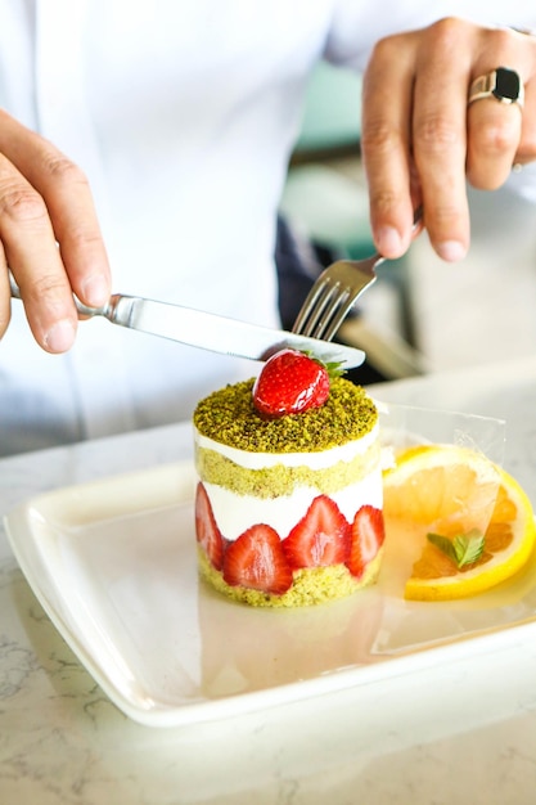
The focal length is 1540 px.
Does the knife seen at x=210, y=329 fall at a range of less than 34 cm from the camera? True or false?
False
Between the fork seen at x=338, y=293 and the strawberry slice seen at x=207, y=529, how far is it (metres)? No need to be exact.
0.12 m
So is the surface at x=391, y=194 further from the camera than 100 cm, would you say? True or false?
False
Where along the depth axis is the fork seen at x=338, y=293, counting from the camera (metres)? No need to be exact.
That's 0.66 m.
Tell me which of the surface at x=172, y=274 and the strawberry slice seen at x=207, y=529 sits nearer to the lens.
The strawberry slice seen at x=207, y=529 is closer to the camera.
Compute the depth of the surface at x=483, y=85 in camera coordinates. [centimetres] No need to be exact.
66 cm from the camera.
